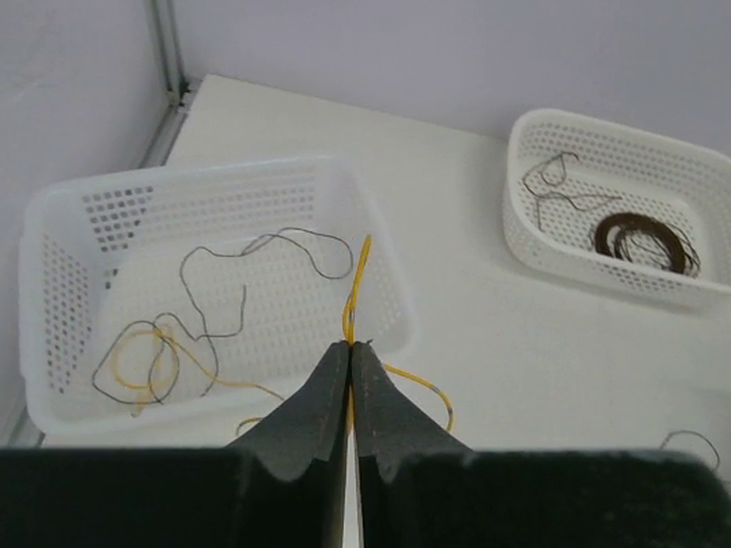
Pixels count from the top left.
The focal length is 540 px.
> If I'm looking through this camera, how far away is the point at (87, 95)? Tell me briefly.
Its depth is about 58.5 centimeters.
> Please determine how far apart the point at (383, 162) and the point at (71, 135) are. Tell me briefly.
38.9 centimeters or so.
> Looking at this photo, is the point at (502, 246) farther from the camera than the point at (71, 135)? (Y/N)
Y
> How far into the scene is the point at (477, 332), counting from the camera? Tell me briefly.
63.6 centimeters.
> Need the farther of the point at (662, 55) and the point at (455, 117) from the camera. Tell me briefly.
the point at (455, 117)
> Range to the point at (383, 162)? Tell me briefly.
About 75.3 centimeters from the camera.
